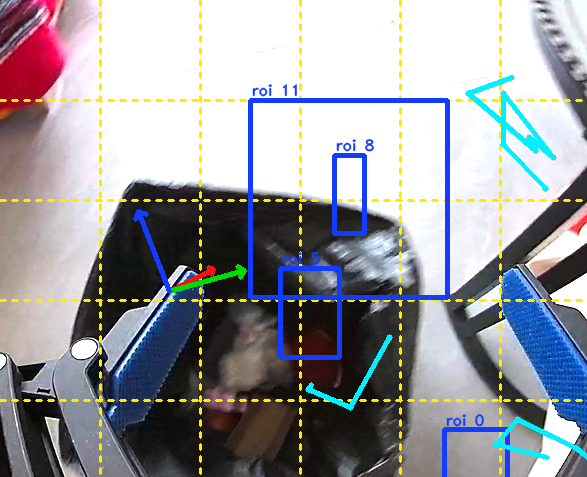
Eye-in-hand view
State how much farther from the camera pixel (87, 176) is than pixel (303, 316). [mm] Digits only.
177
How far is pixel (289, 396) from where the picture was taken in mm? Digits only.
470
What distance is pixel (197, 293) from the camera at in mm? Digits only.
111
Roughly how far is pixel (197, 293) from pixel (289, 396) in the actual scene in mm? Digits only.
411
